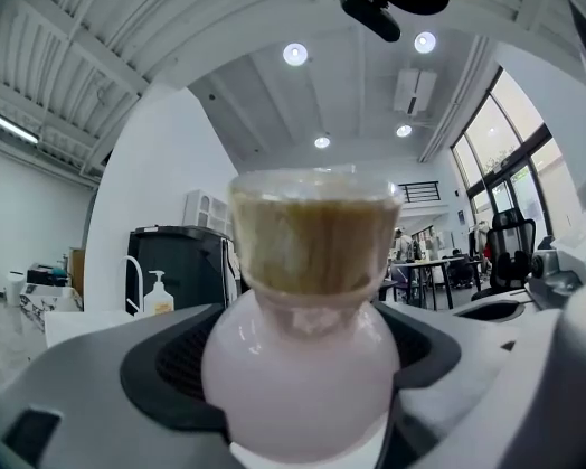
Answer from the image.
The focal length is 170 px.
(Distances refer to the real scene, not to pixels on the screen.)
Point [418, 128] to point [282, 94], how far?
521 centimetres
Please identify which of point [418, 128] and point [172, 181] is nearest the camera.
point [172, 181]
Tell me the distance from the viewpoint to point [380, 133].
577 centimetres
